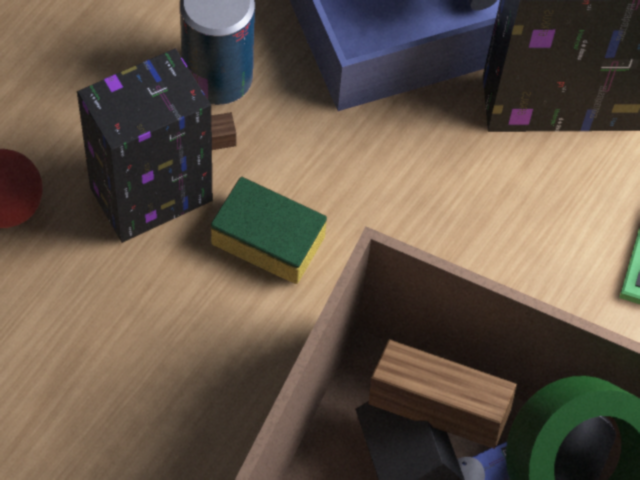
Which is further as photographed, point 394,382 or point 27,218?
point 27,218

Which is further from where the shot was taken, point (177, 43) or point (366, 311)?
point (177, 43)

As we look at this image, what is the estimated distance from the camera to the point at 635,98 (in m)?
1.619

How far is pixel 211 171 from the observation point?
1566 mm

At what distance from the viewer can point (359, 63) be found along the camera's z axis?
160.4 centimetres

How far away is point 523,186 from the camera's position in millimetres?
1637

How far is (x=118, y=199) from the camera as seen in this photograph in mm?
1521

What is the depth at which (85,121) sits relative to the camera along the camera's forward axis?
1.494 meters

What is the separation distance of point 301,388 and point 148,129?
0.251m

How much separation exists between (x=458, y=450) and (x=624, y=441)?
0.178 m

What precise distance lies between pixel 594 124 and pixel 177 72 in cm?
41.2

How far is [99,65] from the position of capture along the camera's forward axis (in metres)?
1.677

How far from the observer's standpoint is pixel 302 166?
1.636 meters

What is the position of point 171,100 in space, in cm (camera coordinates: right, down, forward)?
(-12.2, -11.5, 147.1)

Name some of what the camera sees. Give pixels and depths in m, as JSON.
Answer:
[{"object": "block", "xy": [223, 131], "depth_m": 1.623}, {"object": "can", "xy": [219, 46], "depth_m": 1.572}]

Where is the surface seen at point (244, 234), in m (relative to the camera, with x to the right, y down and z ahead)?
(-0.066, -0.005, 1.557)

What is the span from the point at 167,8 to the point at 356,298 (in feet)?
1.314

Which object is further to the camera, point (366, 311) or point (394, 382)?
point (366, 311)
